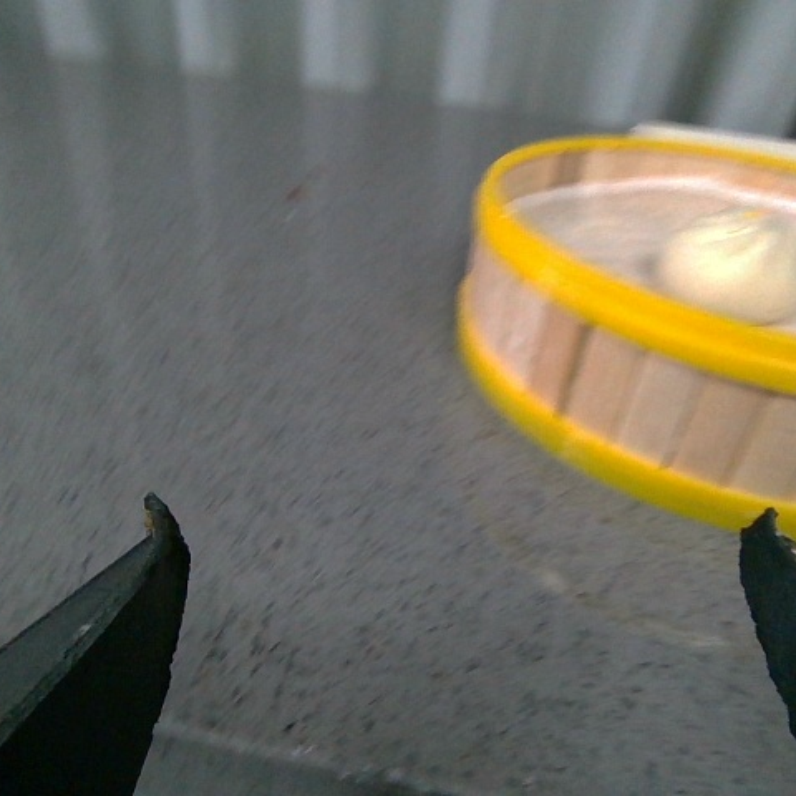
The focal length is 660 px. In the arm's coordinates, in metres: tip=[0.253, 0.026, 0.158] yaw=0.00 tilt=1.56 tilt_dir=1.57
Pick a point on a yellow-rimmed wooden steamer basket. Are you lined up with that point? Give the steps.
Yellow-rimmed wooden steamer basket: at (718, 418)
Spot straight below the gripper: (418, 788)
Error right in the picture ~ 0.085 m
Error up in the picture ~ 0.083 m
Picture right, in the arm's axes = (cos(yaw), sin(yaw)) = (cos(0.00), sin(0.00)) = (1.000, 0.000)
Picture up, in the arm's axes = (-sin(yaw), cos(yaw)) = (0.000, 1.000)
Move = error right * picture right + error up * picture up = 0.085 * (1.000, 0.000) + 0.083 * (0.000, 1.000) = (0.085, 0.083) m
Goal = tip + move = (0.253, 0.026) + (0.085, 0.083) = (0.338, 0.109) m
Length of the move = sqrt(0.085**2 + 0.083**2) = 0.119 m
Lined up (within 0.02 m)? 0.119 >= 0.02, so no
